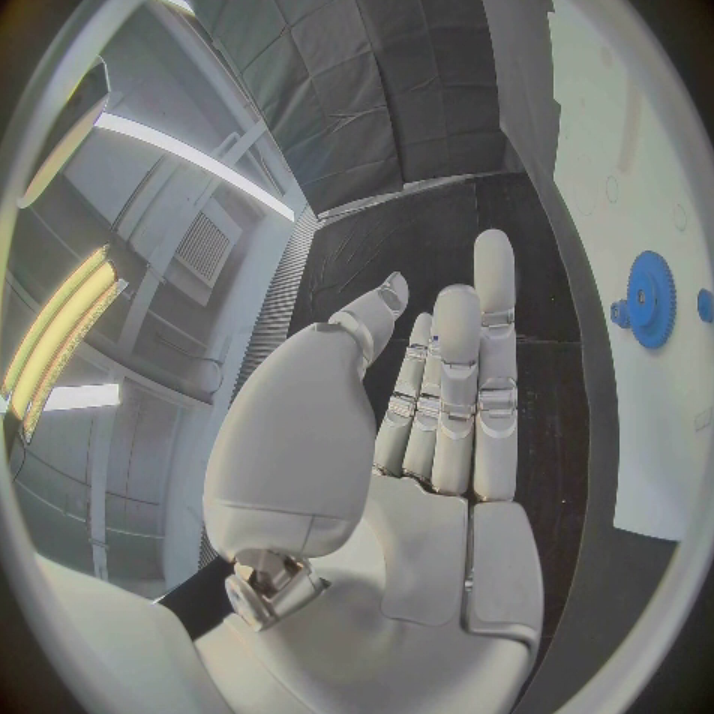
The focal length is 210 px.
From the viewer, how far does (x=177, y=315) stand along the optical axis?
1457mm

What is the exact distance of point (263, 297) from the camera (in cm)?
165.7

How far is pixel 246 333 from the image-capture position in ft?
5.275

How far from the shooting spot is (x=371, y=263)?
3.490ft

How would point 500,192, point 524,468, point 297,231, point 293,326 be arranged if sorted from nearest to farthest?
point 524,468
point 500,192
point 293,326
point 297,231

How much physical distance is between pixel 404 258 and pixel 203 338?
1.933 metres

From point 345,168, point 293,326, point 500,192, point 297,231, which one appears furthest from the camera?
point 297,231

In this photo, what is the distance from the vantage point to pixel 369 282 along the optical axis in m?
1.032

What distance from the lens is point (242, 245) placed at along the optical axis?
78.98 inches

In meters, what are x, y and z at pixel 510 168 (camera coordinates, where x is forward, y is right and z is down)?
(0.762, 0.857, -0.847)

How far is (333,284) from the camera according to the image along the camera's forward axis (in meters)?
1.169

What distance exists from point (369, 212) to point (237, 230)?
1.644 m

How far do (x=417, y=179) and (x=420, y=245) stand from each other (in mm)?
399

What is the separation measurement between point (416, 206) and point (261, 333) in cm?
125.7

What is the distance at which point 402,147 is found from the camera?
33.75 inches

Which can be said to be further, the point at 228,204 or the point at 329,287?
the point at 228,204

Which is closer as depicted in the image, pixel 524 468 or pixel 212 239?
pixel 524 468

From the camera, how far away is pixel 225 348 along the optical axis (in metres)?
1.633

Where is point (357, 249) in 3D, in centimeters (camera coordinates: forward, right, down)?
(114.7, 0.3, -50.7)

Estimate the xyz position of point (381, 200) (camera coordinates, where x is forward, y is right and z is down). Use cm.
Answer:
(118.8, 15.9, -82.1)

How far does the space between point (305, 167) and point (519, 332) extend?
1.296 m

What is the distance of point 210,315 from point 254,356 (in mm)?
881

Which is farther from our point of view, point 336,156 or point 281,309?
point 281,309
